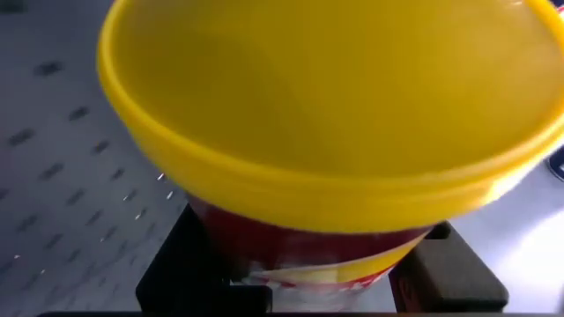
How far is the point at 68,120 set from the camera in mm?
163

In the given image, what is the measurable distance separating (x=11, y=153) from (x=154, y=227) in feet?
0.41

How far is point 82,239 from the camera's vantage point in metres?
0.21

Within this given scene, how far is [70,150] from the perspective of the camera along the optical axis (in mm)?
172

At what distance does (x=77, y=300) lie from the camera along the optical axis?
23.8 cm

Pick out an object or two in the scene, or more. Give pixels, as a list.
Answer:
- yellow lid (334, 106)

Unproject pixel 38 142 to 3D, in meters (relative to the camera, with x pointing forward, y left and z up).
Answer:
(0.158, 0.136, 0.013)

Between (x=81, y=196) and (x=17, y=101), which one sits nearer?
(x=17, y=101)

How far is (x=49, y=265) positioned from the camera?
20.4 centimetres

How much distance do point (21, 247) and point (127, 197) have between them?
0.216 ft

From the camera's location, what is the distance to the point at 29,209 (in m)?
0.17

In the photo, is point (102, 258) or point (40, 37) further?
point (102, 258)

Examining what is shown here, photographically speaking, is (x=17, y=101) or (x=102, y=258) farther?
(x=102, y=258)

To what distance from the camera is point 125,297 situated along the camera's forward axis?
0.28m

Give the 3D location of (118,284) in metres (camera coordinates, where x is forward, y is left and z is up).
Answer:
(0.261, 0.150, -0.108)

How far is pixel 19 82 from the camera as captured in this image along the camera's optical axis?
5.50 inches

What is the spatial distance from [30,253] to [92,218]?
1.51 inches

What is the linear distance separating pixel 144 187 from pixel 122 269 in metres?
0.09
